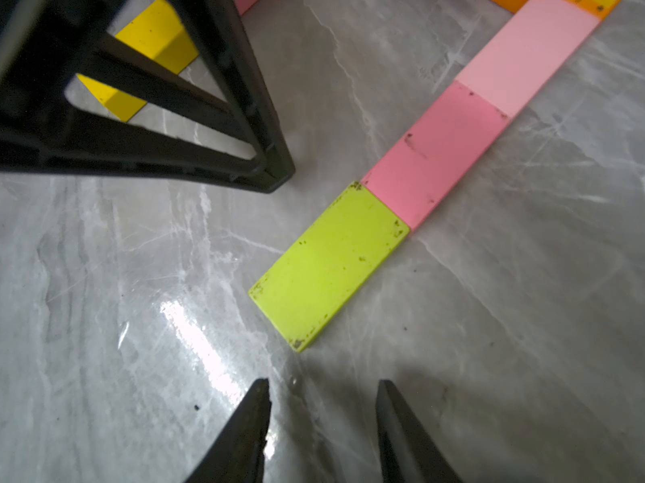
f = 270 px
Q1. Find the depth of the green block near (329,263).
A1. 4.1 in.

Q2. Not the pixel distance, the real one: how far is the yellow block near (157,46) from the green block near (329,263)?
A2. 5.5 in.

Q3. Estimate how far from the lens the yellow block near (157,46) is.
A3. 5.5 in.

